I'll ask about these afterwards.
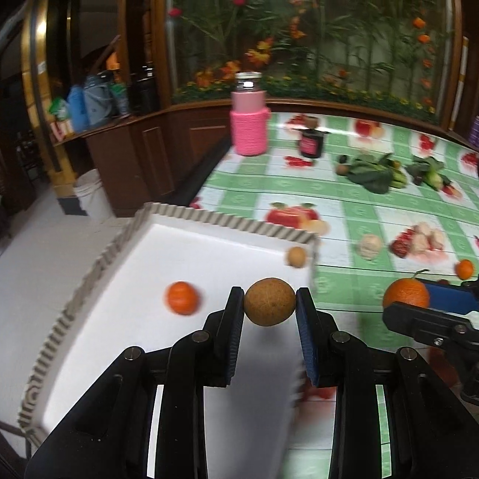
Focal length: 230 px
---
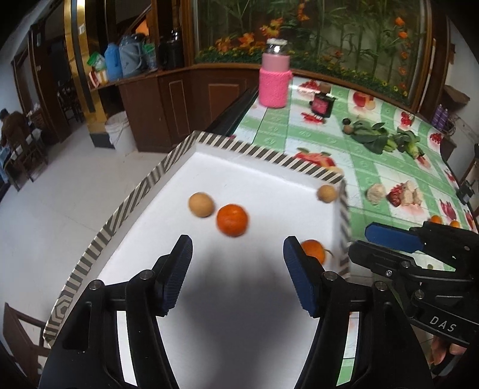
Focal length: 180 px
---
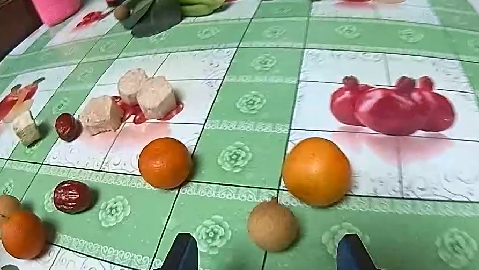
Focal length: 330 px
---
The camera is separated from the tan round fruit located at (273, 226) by 14.8cm.
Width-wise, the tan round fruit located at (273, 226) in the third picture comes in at 2.6cm.
